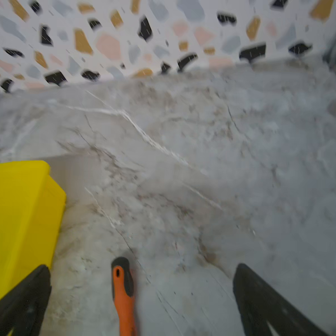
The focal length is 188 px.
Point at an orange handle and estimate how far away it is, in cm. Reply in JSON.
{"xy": [123, 294], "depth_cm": 20.4}
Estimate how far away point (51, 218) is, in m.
0.260
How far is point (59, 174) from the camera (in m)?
0.337
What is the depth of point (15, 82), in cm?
52.5
